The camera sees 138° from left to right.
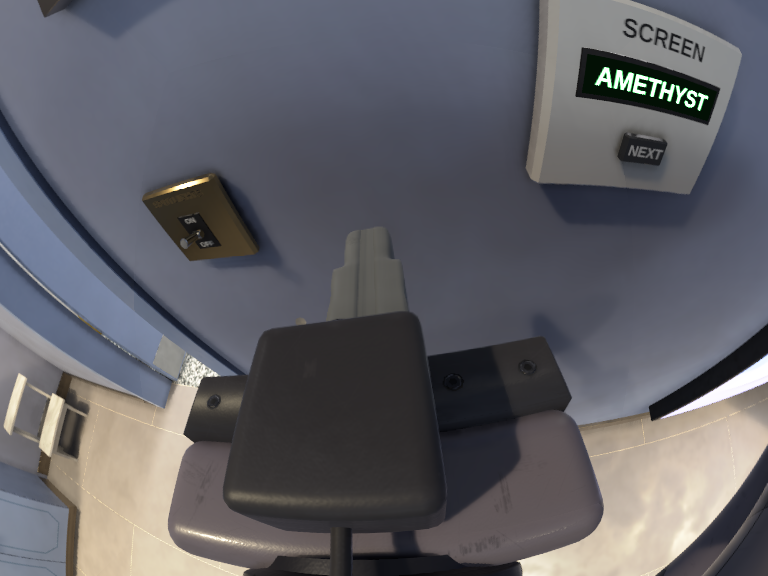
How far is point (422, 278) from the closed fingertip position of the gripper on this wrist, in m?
0.140

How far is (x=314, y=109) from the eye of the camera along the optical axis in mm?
163

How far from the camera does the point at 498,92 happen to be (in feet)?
0.476

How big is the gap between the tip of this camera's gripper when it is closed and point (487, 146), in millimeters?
100

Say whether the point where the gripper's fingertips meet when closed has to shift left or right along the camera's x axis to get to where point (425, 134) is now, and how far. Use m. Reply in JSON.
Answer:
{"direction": "right", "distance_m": 0.031}

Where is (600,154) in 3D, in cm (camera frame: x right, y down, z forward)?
(12.7, -7.9, 14.6)

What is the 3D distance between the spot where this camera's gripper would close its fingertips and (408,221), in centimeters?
8.6

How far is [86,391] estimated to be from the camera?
1463 millimetres

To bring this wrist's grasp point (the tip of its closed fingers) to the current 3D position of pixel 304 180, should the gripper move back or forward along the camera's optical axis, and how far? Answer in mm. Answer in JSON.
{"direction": "forward", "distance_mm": 50}

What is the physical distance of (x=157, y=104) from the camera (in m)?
0.149

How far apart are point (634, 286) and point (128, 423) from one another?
2186mm

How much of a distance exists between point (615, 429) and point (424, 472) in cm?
146.3

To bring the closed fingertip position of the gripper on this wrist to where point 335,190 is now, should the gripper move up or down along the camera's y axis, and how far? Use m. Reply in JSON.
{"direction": "up", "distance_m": 0.050}

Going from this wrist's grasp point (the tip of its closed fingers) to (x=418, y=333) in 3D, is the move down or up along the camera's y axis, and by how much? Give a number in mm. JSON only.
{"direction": "down", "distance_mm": 25}

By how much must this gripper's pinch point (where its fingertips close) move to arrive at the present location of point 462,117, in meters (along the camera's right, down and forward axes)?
(0.051, -0.081, 0.004)

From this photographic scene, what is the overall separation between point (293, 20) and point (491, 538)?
0.205 meters

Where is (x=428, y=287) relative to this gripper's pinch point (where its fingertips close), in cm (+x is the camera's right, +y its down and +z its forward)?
(4.8, 1.7, 14.4)

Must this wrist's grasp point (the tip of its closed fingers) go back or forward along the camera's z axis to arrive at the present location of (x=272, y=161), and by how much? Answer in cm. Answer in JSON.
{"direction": "forward", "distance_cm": 3.6}

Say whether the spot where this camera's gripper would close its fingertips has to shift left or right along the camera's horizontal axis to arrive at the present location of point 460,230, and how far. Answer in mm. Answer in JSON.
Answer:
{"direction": "right", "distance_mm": 65}

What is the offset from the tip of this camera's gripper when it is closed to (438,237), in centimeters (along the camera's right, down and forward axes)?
(4.9, -2.2, 8.8)
